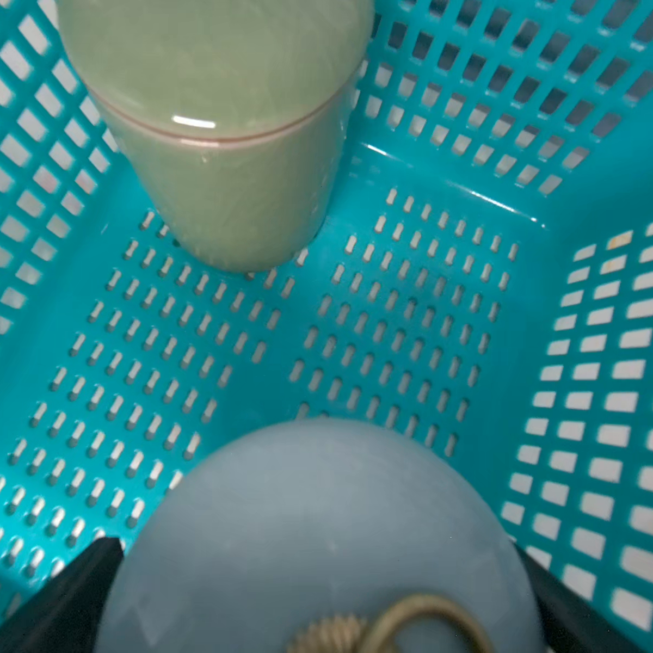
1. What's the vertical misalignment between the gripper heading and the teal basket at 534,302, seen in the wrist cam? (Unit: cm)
up: 2.3
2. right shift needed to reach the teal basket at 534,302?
yes
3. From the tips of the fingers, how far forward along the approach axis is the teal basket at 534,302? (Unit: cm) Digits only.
10.1
